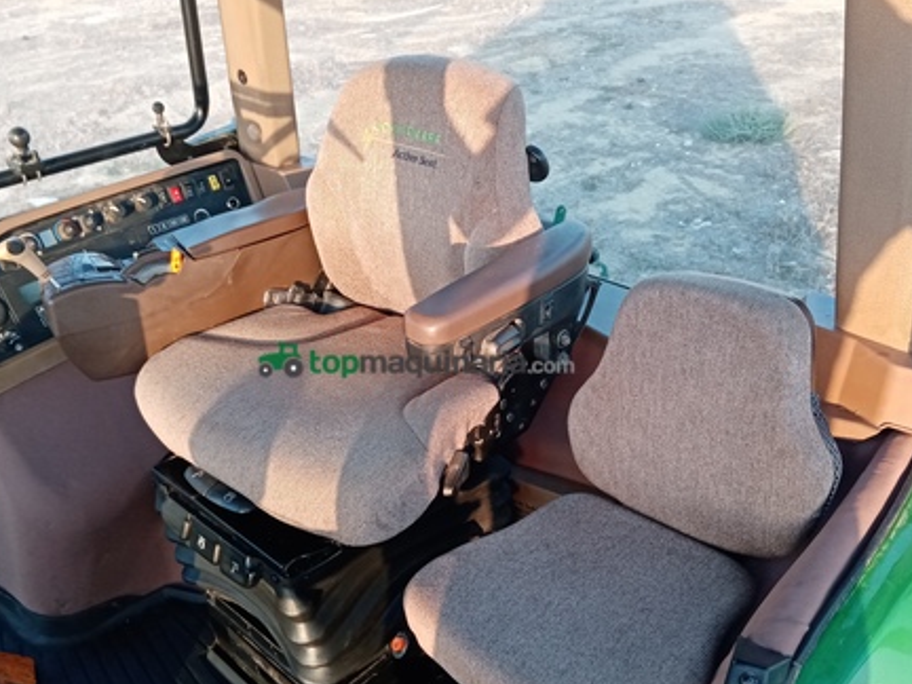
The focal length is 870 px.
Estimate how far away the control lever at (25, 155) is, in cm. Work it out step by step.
Endpoints: (11, 128), (31, 180)
Actual size ≈ 10.0 cm
Size in pixels = √((31 - 11)² + (180 - 128)²) = 56 px
Distance from the camera = focal length × actual size / size in pixels = 870 × 10.0 / 56 = 155.4 cm
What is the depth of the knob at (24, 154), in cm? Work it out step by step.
Endpoints: (13, 127), (30, 180)
Actual size ≈ 10.0 cm
Size in pixels = √((30 - 13)² + (180 - 127)²) = 56 px
Distance from the camera = focal length × actual size / size in pixels = 870 × 10.0 / 56 = 155.4 cm
